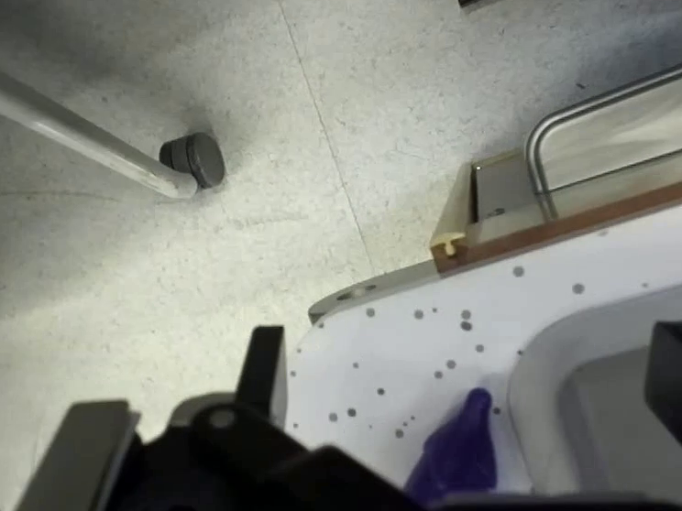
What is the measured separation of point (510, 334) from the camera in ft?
0.657

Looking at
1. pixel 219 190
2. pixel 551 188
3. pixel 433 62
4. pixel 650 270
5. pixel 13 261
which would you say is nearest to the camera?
pixel 650 270

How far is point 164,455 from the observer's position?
10.9cm

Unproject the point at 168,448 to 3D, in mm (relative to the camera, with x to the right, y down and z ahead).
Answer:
(-28, 32, 110)

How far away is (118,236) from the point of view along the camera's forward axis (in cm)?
81.4

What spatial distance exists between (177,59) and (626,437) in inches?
26.00

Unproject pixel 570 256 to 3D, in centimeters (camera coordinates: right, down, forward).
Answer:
(6.6, 0.0, 19.3)

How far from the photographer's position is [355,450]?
0.217 m

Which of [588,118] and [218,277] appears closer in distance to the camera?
[588,118]

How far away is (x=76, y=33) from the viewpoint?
2.600ft

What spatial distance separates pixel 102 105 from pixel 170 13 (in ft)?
0.444

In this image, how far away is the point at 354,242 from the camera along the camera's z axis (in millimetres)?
756

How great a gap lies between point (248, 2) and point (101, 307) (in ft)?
1.321

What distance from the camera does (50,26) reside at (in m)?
0.798

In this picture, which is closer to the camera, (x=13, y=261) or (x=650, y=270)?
(x=650, y=270)

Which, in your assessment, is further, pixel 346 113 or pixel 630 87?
pixel 346 113

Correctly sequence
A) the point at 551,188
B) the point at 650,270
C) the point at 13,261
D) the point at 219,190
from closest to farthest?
the point at 650,270 < the point at 551,188 < the point at 219,190 < the point at 13,261

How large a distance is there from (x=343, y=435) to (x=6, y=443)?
83.8cm

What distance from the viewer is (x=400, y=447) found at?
214 millimetres

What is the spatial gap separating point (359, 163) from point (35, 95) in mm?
335

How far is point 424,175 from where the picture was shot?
73.0 cm

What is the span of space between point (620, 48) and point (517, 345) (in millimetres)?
568

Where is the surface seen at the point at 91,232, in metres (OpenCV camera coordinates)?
(-0.301, -0.028, 0.821)
